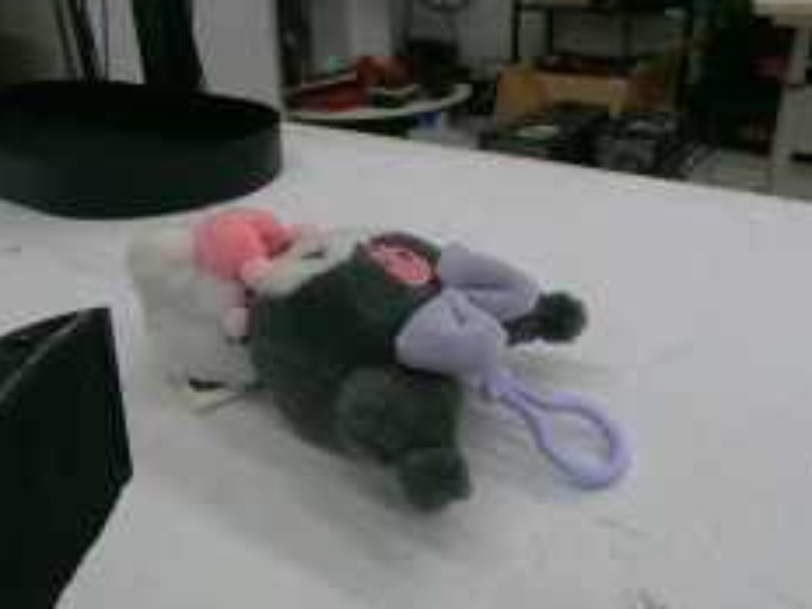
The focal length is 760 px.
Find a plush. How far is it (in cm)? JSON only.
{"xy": [365, 320], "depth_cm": 19.1}
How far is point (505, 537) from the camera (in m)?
0.183
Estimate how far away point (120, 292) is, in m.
0.315
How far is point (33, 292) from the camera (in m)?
0.318
